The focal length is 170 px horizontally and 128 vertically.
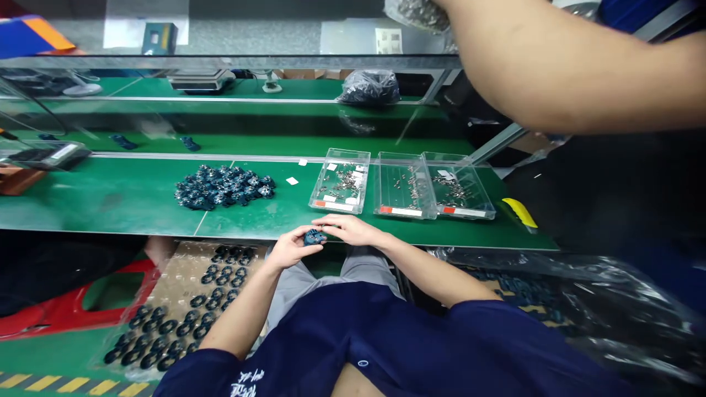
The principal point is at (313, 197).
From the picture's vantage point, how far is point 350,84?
0.892 m

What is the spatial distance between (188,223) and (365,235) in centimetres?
53.0

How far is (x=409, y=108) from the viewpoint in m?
1.008

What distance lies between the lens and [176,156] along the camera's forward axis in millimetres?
766

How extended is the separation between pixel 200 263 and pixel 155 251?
0.285 meters

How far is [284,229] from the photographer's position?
0.511 m

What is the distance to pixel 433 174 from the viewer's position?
0.654 metres

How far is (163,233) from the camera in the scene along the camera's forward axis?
514mm

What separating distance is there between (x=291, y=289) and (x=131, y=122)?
229.1 centimetres

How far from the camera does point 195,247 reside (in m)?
0.848

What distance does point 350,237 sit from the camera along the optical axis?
1.114ft

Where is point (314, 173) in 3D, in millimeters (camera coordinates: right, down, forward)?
(4, -119, 656)

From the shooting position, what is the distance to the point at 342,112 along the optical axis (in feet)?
3.474

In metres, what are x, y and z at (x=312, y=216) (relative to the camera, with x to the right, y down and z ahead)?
(-0.003, 0.080, 0.538)

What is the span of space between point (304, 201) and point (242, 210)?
20.6cm

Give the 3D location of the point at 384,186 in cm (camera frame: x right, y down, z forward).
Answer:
(25.2, -5.1, 61.7)

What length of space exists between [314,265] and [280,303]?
62.0 cm
